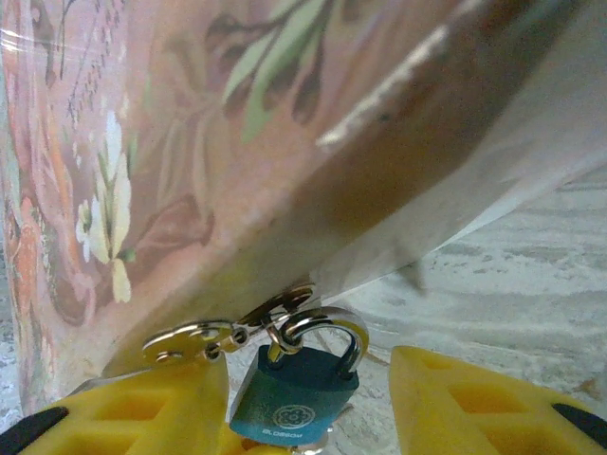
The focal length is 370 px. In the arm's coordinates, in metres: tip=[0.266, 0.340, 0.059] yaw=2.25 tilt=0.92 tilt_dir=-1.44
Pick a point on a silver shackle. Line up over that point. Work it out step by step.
Silver shackle: at (287, 341)
Spot straight below the gripper: (308, 368)
Error right in the picture ≈ 0.006 m (measured in the arm's xy plane; from this camera angle, the point appears left of the landing spot)
Error up in the picture ≈ 0.011 m
Picture right, in the arm's axes = (cos(yaw), sin(yaw)) = (cos(2.25), sin(2.25)) = (-0.628, 0.778)
Picture up, in the arm's axes = (-sin(yaw), cos(yaw)) = (-0.778, -0.628)
Move = error right × picture right + error up × picture up = 0.006 × (-0.628, 0.778) + 0.011 × (-0.778, -0.628) = (-0.012, -0.002) m
New position = tip + move = (0.266, 0.340) + (-0.012, -0.002) = (0.254, 0.338) m
Distance to move = √((-0.012)² + (-0.002)²) = 0.012 m
Already lined up (within 0.02 m)? 0.012 < 0.02, so yes
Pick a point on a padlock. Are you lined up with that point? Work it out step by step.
Padlock: at (291, 395)
Spot straight below the gripper: (308, 368)
Error right in the picture ≈ 0.005 m (measured in the arm's xy plane; from this camera angle, the point appears left of the landing spot)
Error up in the picture ≈ -0.002 m
Picture right, in the arm's axes = (cos(yaw), sin(yaw)) = (cos(2.25), sin(2.25)) = (-0.628, 0.778)
Picture up, in the arm's axes = (-sin(yaw), cos(yaw)) = (-0.778, -0.628)
Move = error right × picture right + error up × picture up = 0.005 × (-0.628, 0.778) + (-0.002) × (-0.778, -0.628) = (-0.002, 0.005) m
New position = tip + move = (0.266, 0.340) + (-0.002, 0.005) = (0.264, 0.345) m
Distance to move = √((-0.002)² + 0.005²) = 0.005 m
Lined up (within 0.02 m)? 0.005 < 0.02, so yes
